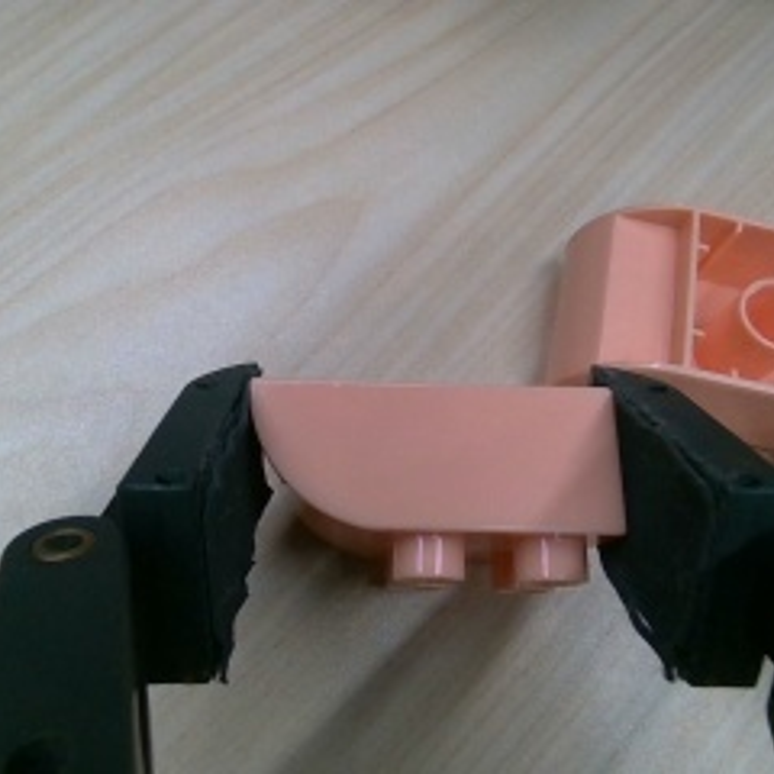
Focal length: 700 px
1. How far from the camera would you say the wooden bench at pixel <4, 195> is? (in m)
0.139 metres
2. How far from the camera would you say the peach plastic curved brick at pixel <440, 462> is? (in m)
0.079 metres
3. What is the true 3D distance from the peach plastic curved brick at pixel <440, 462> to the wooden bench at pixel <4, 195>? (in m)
0.111 metres
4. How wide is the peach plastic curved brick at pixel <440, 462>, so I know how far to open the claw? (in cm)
2.3 centimetres
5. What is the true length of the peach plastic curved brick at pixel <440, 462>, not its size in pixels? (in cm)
3.8 centimetres
